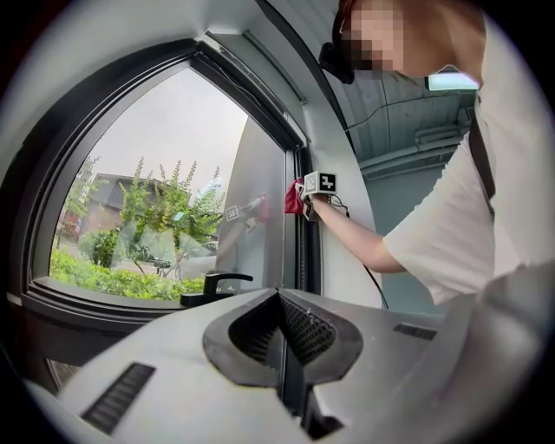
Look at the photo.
distance camera pixel (x=172, y=120)
(in millimeters)
approximately 264 millimetres

Estimate the distance from the camera to pixel (x=375, y=168). (in millimeters)
approximately 1721 millimetres

Which one's nearer, pixel (x=296, y=122) or pixel (x=280, y=159)?
pixel (x=296, y=122)

Would pixel (x=279, y=324) be more than 170 millimetres from the camera in this shot? Reply YES or NO.
NO

Which is closest to the camera between pixel (x=337, y=110) and pixel (x=367, y=138)?
pixel (x=337, y=110)

Estimate the true distance between pixel (x=375, y=168) and pixel (x=296, y=122). (in millimeters)
approximately 1913 millimetres

